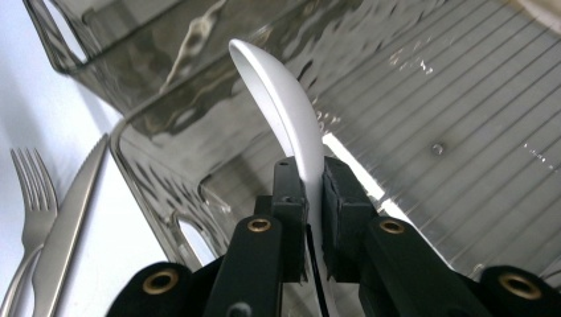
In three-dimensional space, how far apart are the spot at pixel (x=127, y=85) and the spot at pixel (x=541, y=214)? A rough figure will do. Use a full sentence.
The actual distance between the spot at pixel (x=127, y=85) and the spot at pixel (x=541, y=214) is close to 9 inches.
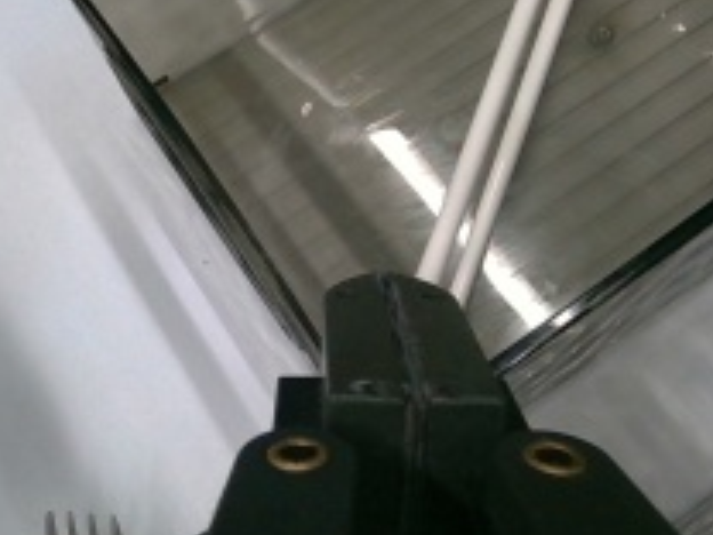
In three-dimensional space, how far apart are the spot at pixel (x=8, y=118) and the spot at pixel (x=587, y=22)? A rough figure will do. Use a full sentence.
The actual distance between the spot at pixel (x=8, y=118) and the spot at pixel (x=587, y=22) is close to 8 inches.
